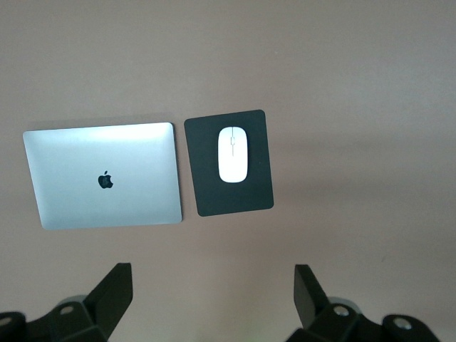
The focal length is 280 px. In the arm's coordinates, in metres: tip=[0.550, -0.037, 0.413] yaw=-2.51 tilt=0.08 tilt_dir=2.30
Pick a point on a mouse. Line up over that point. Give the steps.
Mouse: at (233, 162)
Where the gripper would land: (223, 172)
Gap right in the image ≈ 0.019 m
Gap up in the image ≈ 0.021 m
Image right, in the arm's axes = (cos(yaw), sin(yaw)) = (cos(-2.51), sin(-2.51)) = (-0.807, -0.590)
Image up, in the arm's axes = (-sin(yaw), cos(yaw)) = (0.590, -0.807)
Move = gap right × image right + gap up × image up = 0.019 × (-0.807, -0.590) + 0.021 × (0.590, -0.807) = (-0.003, -0.028) m
New position = tip + move = (0.550, -0.037) + (-0.003, -0.028) = (0.547, -0.065) m
Length of the move = √((-0.003)² + (-0.028)²) = 0.028 m
Lined up to begin with (within 0.02 m)? 0.028 ≥ 0.02, so no
